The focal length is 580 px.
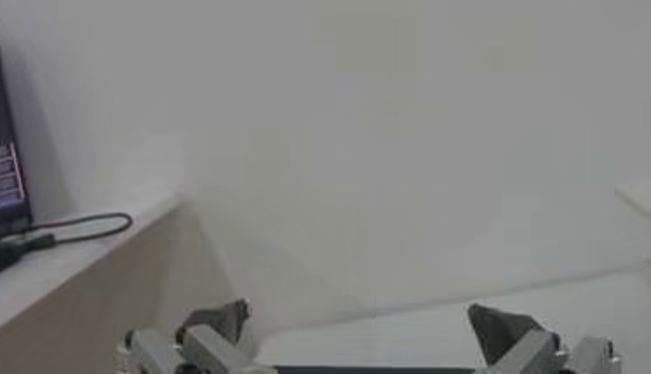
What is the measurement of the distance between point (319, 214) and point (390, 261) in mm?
102

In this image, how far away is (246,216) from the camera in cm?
71.4

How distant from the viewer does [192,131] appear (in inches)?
27.94

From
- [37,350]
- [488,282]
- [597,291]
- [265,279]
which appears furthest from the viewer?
[37,350]

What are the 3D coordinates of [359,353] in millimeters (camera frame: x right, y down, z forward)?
(37, 181, 624)

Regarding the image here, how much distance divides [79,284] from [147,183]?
0.563ft

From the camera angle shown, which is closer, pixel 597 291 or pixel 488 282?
pixel 597 291

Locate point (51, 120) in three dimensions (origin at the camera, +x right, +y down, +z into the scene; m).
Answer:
(-0.353, -0.085, 0.742)

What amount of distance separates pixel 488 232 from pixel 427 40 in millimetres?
230

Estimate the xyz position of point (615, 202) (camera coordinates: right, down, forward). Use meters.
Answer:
(0.324, 0.017, 0.634)

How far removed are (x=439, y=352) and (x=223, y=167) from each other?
33.3 cm

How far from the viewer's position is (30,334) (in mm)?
792

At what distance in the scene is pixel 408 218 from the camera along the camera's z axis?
0.678 metres

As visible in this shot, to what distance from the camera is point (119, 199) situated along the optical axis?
0.741m

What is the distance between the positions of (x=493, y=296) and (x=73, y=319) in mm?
548

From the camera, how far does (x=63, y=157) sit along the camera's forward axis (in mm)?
747

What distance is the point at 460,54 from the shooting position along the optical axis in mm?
639

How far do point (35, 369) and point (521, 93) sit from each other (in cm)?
73.3

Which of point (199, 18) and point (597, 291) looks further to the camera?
point (199, 18)

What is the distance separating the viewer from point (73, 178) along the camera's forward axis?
0.749 meters

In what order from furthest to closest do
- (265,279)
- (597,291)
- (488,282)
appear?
(265,279) > (488,282) > (597,291)

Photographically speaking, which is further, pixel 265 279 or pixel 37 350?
pixel 37 350

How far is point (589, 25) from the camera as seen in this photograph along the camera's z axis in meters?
0.611
